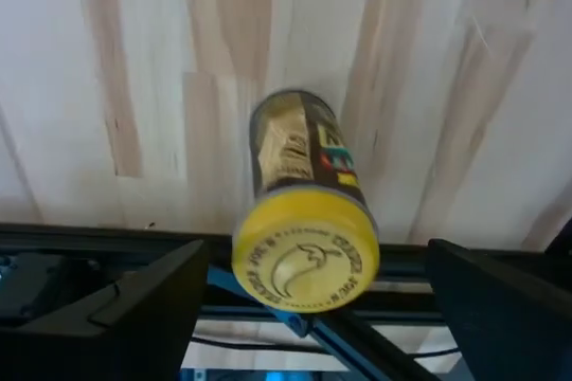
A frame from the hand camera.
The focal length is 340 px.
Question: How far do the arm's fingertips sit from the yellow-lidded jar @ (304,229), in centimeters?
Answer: about 1.1 centimeters

